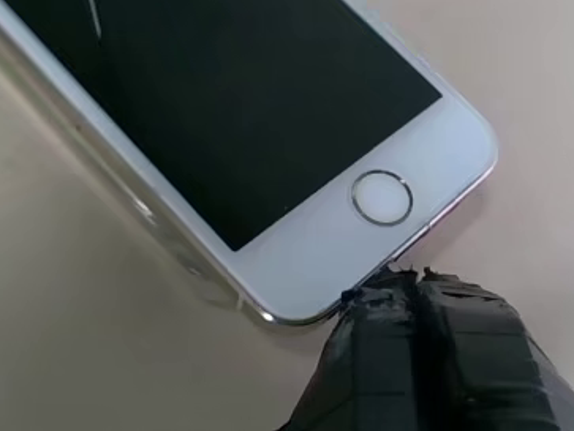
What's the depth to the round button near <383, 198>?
110 mm
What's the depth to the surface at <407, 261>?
116 mm
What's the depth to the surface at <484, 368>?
64 mm
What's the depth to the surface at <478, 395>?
60 mm
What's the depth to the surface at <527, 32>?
148 mm
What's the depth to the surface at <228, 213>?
104 mm
